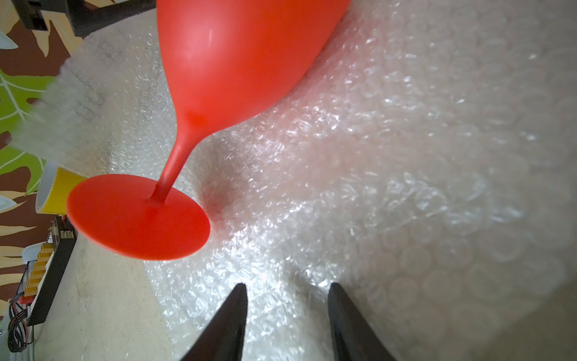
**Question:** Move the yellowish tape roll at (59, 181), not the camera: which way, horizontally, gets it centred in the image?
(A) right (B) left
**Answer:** A

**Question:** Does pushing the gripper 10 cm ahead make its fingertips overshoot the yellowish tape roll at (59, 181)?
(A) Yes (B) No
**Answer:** B

